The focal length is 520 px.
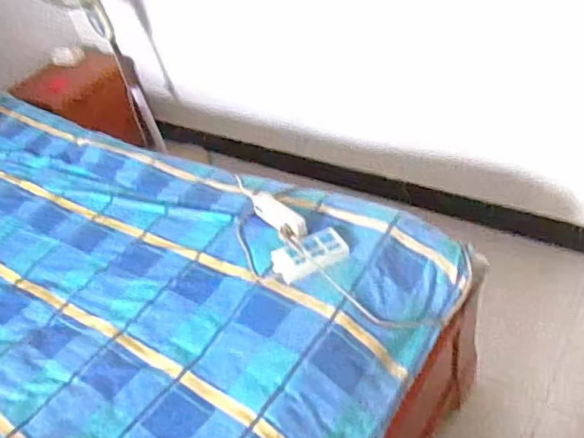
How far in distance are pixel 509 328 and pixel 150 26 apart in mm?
1985

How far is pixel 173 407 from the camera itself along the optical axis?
920 millimetres

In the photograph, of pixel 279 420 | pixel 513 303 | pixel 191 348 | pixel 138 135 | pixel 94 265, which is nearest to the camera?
pixel 279 420

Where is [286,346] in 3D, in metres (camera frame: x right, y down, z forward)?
(-0.010, 0.234, 0.953)

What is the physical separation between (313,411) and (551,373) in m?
0.851

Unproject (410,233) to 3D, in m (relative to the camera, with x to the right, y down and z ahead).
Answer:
(0.255, 0.032, 1.117)

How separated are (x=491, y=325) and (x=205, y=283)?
841 mm

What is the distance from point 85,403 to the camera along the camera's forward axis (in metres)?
0.944

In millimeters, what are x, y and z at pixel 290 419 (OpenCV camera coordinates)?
(-2, 330, 854)

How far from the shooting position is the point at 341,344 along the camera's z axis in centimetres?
95.2

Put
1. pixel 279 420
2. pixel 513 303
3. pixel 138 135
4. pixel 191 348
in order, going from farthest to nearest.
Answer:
pixel 138 135, pixel 513 303, pixel 191 348, pixel 279 420

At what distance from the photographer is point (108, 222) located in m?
1.393

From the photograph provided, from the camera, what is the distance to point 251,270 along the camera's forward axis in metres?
1.115

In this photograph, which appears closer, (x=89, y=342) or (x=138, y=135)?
(x=89, y=342)

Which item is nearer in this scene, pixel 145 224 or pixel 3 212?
pixel 145 224

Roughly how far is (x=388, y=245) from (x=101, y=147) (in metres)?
1.040

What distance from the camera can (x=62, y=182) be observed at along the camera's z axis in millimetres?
1629

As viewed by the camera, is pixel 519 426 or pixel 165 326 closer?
pixel 165 326

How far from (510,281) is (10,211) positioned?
152.5 cm

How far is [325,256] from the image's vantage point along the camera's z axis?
1076mm

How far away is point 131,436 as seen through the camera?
2.921ft

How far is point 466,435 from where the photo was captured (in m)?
1.304

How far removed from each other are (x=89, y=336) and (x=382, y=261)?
62.0 cm
